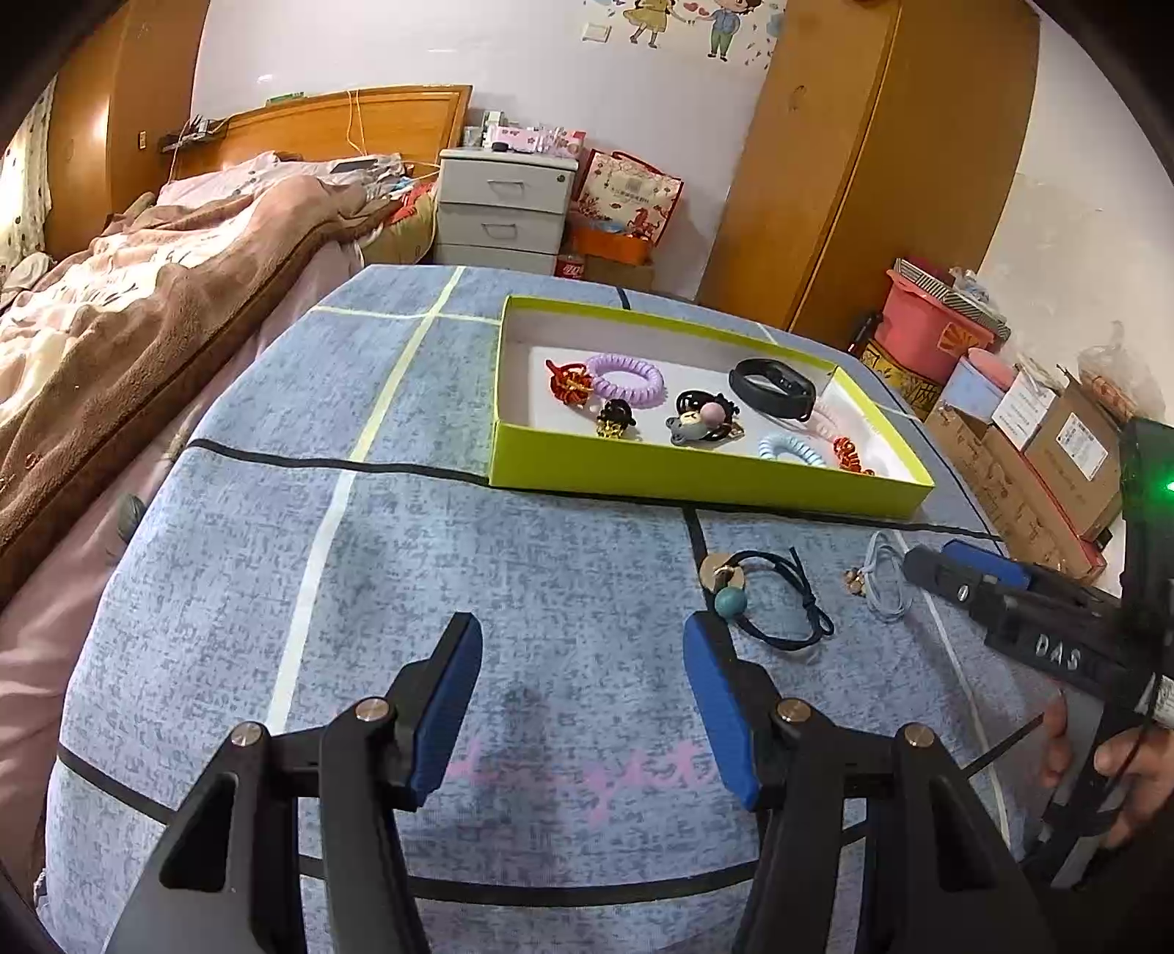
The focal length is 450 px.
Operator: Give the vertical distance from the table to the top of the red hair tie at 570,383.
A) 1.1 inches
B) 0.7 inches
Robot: B
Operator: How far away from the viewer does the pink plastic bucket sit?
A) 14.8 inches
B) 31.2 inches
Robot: B
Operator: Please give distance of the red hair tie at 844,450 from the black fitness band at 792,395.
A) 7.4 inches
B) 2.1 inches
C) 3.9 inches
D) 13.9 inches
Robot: B
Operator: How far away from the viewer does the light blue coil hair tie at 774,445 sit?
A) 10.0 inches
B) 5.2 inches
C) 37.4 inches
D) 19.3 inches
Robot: A
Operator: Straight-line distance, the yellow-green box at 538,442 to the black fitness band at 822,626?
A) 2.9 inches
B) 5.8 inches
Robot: B
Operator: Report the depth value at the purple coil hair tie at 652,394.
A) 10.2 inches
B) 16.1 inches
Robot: A
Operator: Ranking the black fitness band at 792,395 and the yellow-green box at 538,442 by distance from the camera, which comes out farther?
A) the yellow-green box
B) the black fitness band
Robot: B
